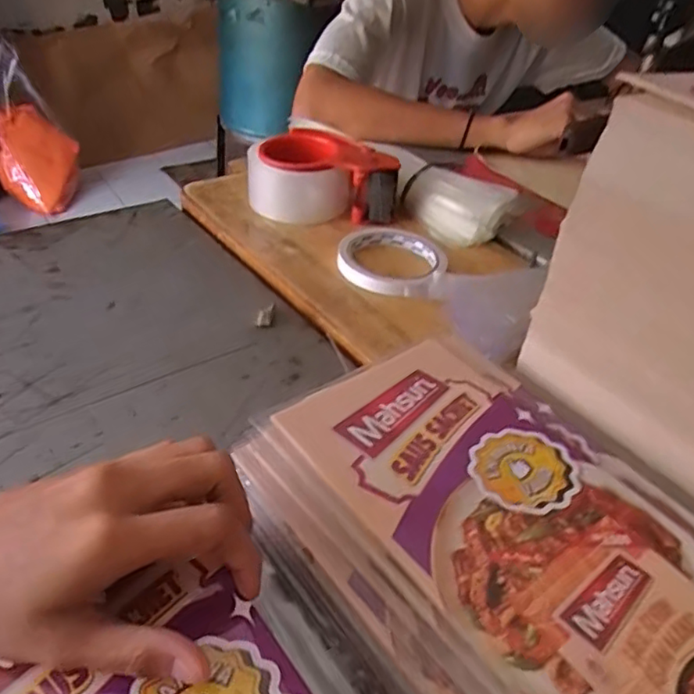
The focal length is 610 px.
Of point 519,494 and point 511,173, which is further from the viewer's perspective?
point 511,173

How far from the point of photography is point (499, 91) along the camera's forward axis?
3.537 feet

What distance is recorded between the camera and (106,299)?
479 mm

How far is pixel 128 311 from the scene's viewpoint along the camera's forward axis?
1.549 feet

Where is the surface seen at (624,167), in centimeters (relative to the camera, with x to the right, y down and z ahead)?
(13.3, -8.6, 29.2)

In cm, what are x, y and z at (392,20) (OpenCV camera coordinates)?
(6.3, -44.7, 82.8)

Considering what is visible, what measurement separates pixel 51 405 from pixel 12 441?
1.29 inches

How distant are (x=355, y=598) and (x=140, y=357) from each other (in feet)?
0.789

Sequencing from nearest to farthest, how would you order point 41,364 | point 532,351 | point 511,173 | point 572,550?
point 572,550 < point 532,351 < point 41,364 < point 511,173

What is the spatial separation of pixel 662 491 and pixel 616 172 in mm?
163

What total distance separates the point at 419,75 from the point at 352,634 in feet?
2.927

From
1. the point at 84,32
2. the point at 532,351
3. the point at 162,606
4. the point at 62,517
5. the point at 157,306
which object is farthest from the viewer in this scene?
the point at 84,32

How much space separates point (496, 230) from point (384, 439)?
0.343m

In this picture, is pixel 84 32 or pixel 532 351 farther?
pixel 84 32

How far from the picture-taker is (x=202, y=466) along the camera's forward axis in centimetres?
24.3

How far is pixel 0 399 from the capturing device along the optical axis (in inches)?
15.12

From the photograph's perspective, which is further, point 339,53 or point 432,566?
point 339,53

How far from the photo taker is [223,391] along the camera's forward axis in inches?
16.28

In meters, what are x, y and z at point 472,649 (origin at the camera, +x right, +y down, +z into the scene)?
(0.050, 0.121, 0.242)

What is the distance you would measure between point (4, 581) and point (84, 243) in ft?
1.287

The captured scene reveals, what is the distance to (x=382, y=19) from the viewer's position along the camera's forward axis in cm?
81.5

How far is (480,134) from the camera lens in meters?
0.752

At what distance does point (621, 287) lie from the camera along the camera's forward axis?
317mm
